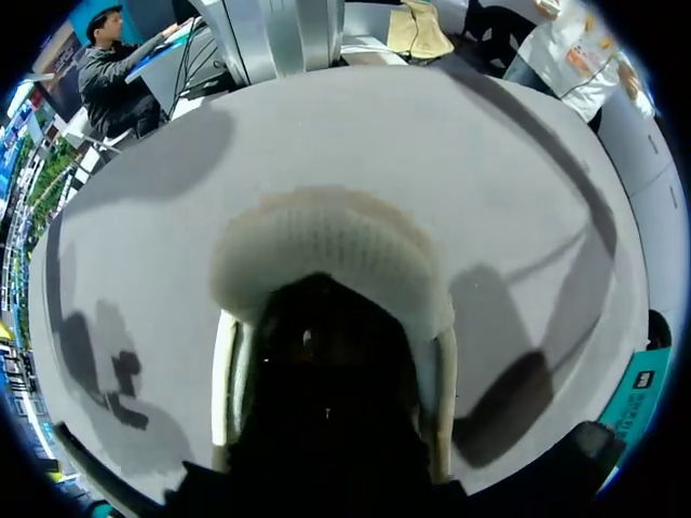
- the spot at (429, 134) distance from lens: 7.1 inches
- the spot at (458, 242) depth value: 6.0 inches
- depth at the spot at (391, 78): 8.2 inches
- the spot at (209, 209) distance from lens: 6.4 inches
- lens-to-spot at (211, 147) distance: 7.1 inches
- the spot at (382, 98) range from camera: 7.7 inches
